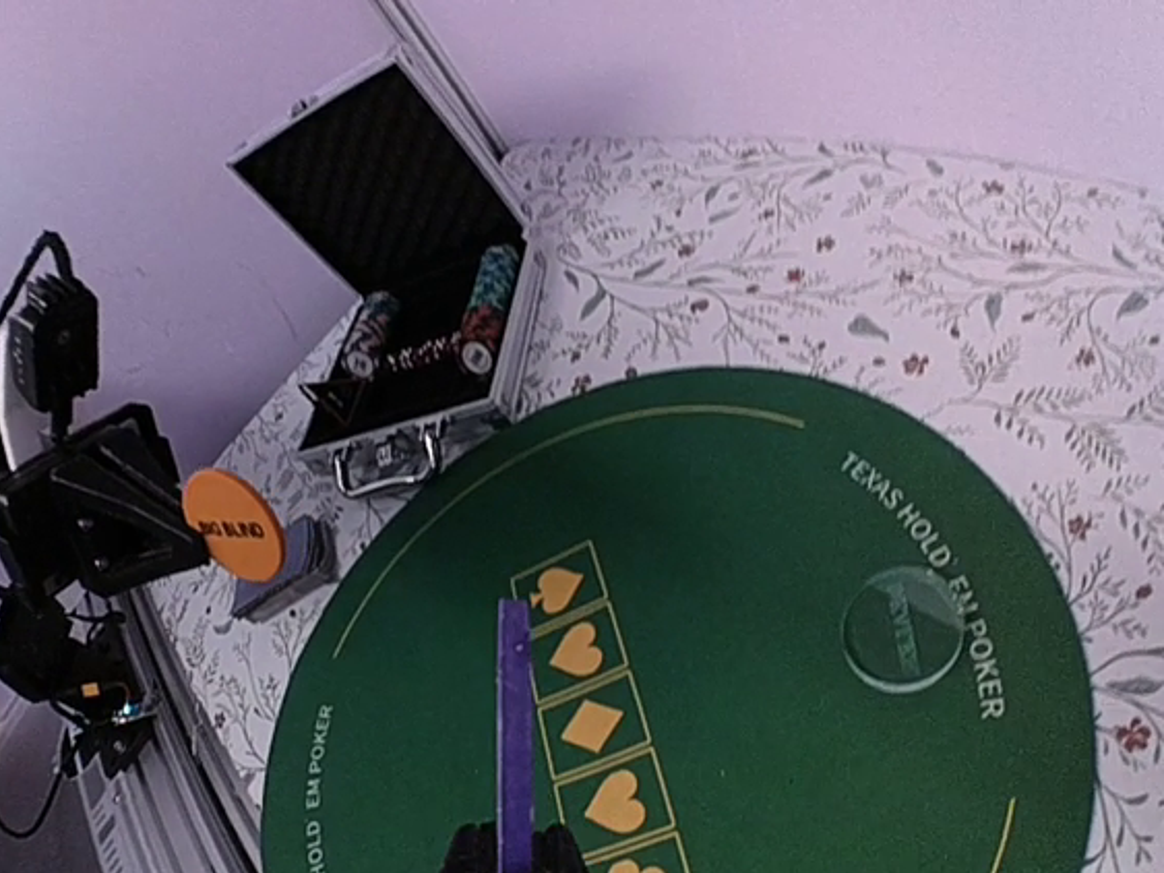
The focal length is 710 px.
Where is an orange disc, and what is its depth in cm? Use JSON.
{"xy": [224, 507], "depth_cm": 24.6}
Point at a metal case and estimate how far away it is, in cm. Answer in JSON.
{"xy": [381, 170], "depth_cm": 56.5}
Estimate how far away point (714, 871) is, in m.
0.271
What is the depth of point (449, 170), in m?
0.562
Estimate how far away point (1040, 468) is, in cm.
28.9
